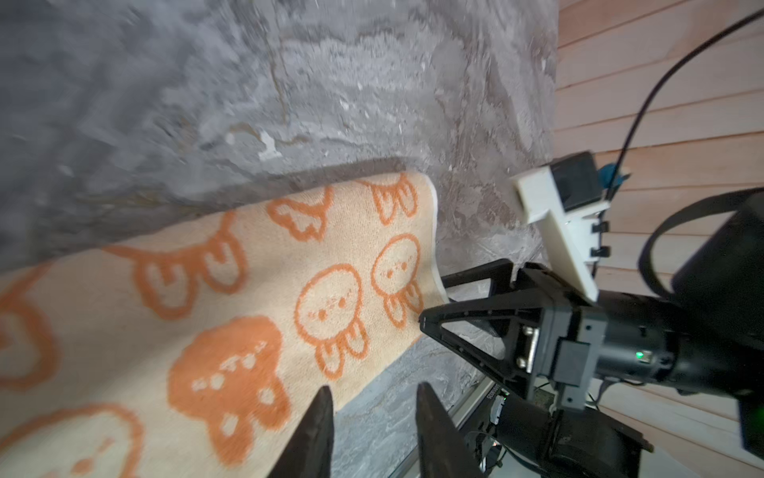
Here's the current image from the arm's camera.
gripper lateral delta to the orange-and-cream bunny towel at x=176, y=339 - left by 7.9 cm
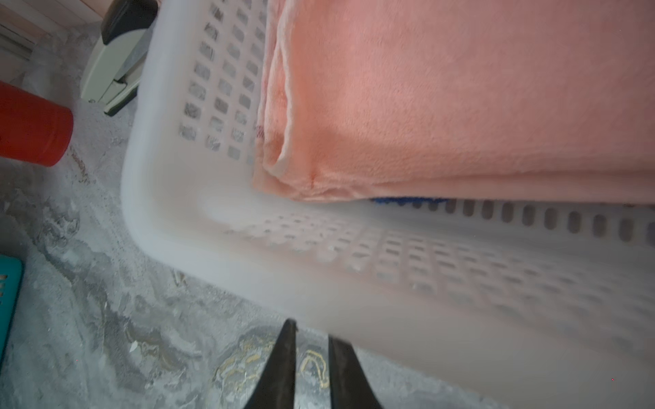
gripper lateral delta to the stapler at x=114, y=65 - left by 22.1 cm
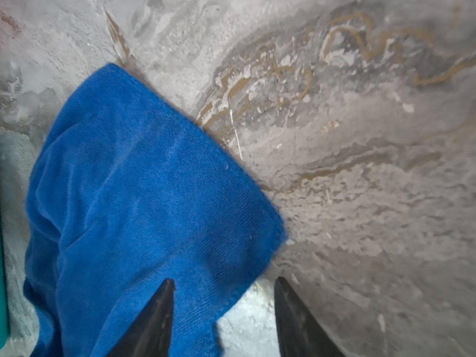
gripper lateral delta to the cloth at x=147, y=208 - left by 5.1 cm
